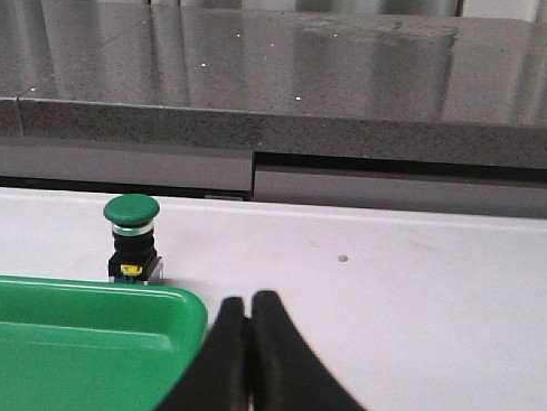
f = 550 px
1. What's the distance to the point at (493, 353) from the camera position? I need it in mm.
386 millimeters.
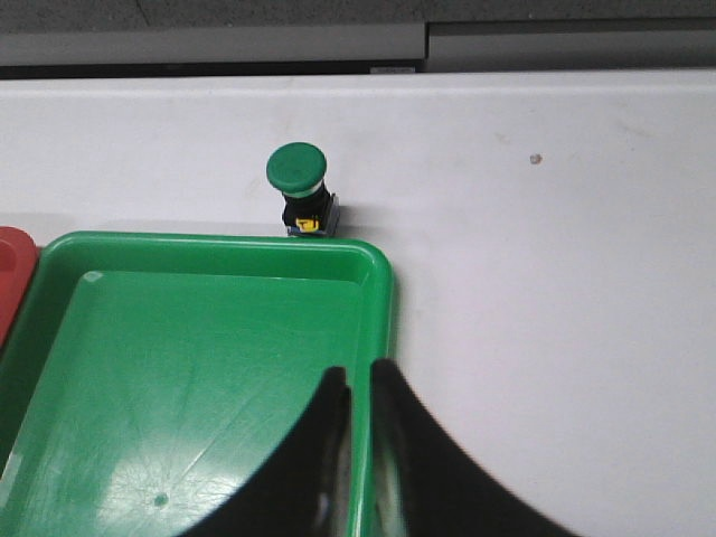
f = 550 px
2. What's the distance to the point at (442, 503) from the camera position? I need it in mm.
66 millimeters.
